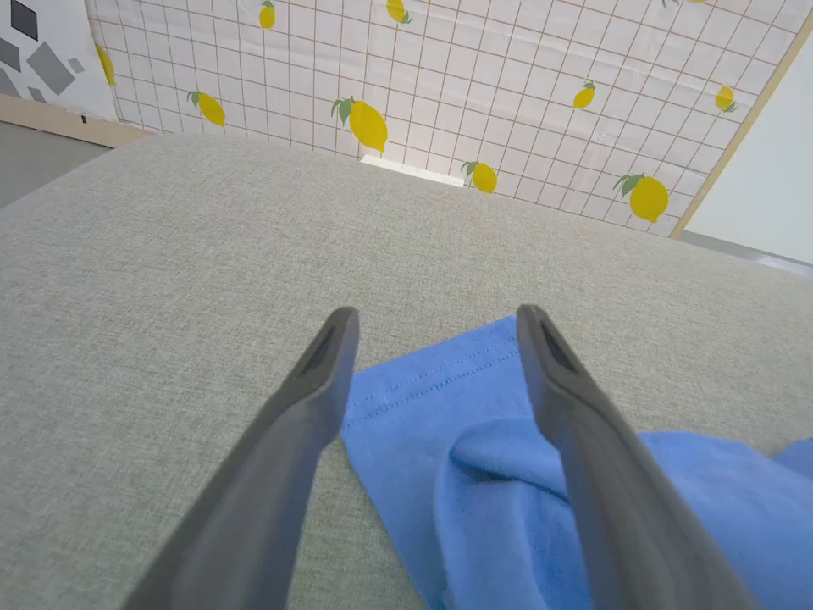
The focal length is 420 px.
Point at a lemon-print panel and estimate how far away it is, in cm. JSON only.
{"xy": [431, 84], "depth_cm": 78.6}
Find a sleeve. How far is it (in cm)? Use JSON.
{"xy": [489, 507], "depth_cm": 14.4}
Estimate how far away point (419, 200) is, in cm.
33.9
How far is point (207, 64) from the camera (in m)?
0.829
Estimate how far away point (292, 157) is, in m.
0.366
